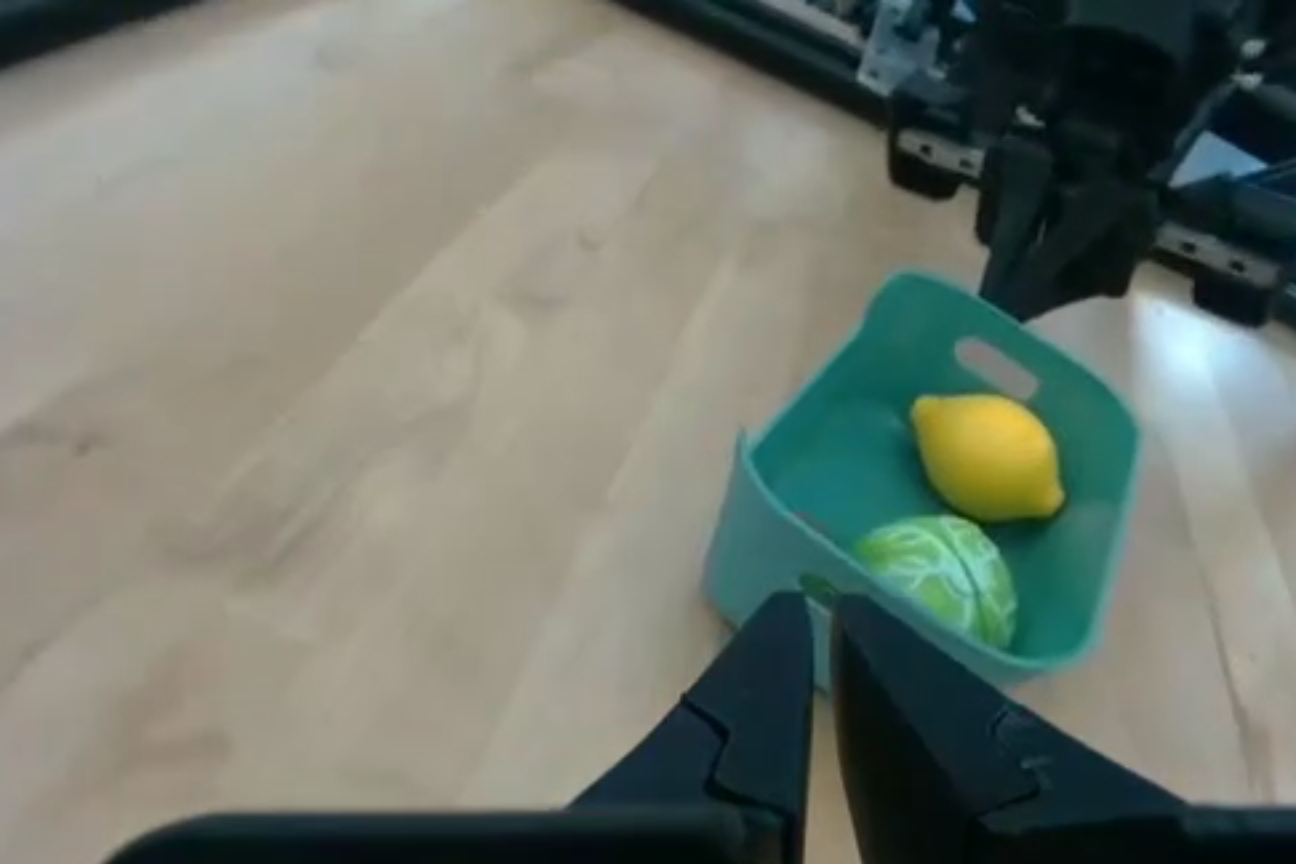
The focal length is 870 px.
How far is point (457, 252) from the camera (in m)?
0.317
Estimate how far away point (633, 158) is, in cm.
40.9
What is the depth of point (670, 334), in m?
0.330
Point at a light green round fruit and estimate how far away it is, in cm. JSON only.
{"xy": [929, 556], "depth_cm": 23.7}
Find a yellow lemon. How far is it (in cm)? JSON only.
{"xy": [988, 444], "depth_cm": 29.1}
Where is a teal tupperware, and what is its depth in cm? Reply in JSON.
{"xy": [828, 478], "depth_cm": 30.3}
